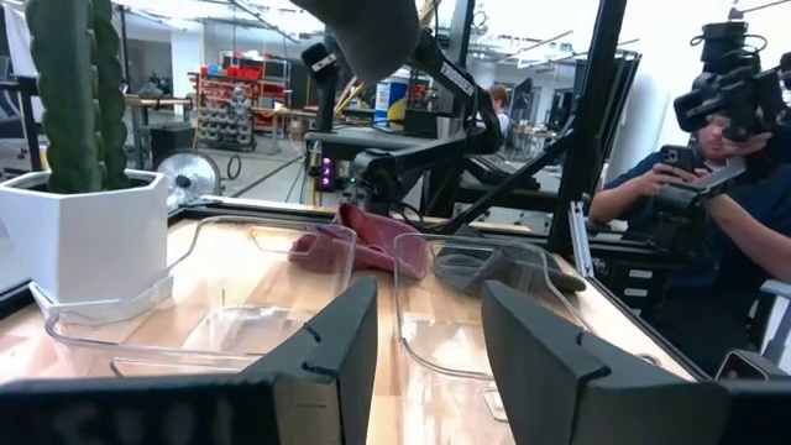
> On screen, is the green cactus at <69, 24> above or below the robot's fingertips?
Above
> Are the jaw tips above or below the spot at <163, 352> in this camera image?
Above
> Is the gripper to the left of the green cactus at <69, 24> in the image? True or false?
False
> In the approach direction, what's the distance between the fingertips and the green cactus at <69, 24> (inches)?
11.9 inches
